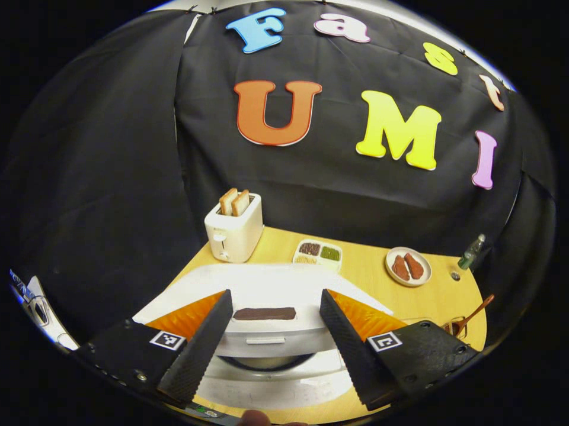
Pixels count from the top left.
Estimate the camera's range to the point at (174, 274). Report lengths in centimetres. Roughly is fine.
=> 78 centimetres or so.
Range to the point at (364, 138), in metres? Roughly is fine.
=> I'd estimate 0.56 metres.
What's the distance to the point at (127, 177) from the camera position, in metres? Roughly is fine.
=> 0.48 metres or so.
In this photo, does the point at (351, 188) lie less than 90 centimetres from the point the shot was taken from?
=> Yes.
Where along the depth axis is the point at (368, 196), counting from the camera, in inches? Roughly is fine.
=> Estimated at 25 inches.
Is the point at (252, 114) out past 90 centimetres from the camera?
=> No.
